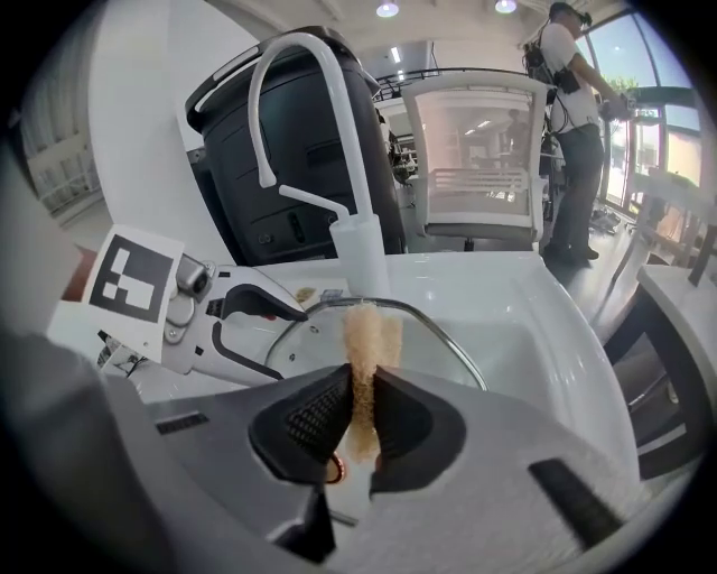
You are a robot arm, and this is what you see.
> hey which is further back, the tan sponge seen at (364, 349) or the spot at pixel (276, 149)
spot at pixel (276, 149)
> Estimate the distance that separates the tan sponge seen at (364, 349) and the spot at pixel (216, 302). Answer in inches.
5.7
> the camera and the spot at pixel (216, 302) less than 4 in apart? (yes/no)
No.
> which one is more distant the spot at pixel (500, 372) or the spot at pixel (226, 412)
spot at pixel (500, 372)
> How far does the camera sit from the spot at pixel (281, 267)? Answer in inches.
13.6
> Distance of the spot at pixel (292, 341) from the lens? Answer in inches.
10.0
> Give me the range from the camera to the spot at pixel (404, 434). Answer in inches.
2.6
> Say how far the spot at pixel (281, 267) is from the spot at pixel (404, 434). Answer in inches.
14.1
